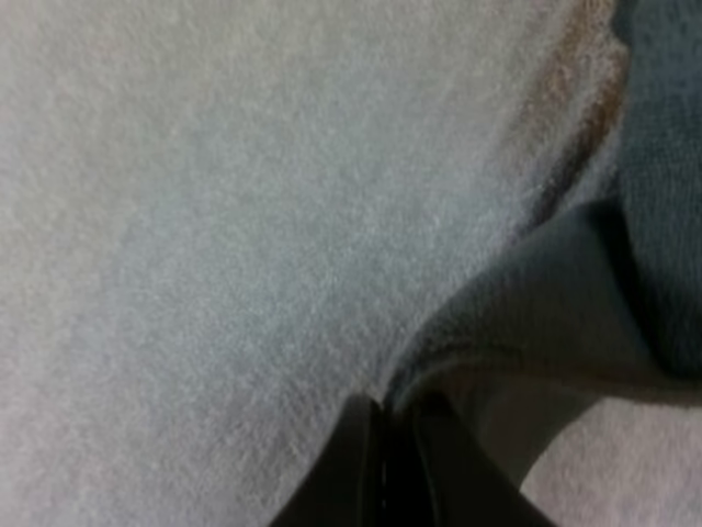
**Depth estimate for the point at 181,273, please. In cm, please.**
42.9

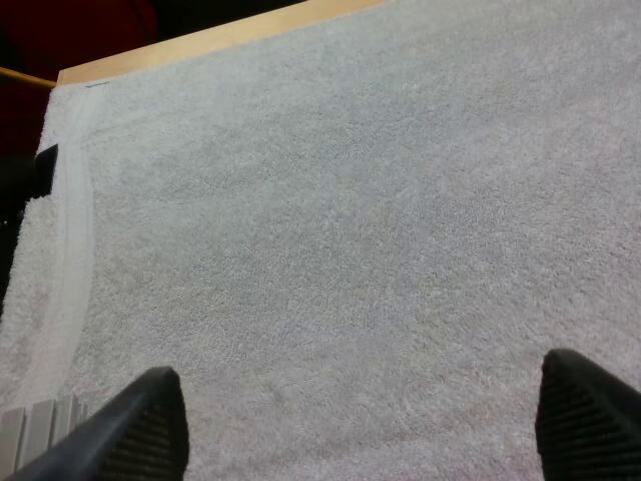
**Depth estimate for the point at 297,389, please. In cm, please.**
35.9

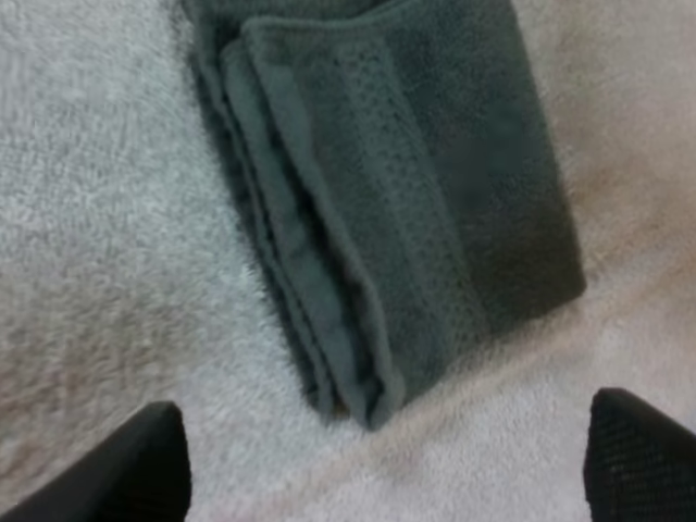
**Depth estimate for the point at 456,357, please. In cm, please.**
26.1

